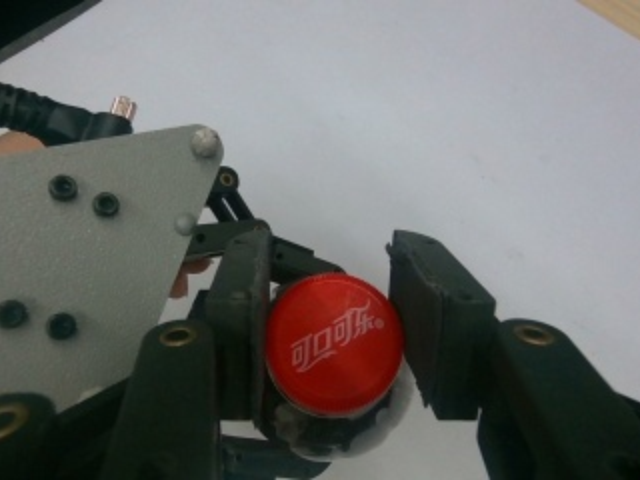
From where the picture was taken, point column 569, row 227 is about three hundred ten millimetres away.
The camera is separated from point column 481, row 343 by ninety-three millimetres.
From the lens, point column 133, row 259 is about sixty-two millimetres away.
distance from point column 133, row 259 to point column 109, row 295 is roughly six millimetres
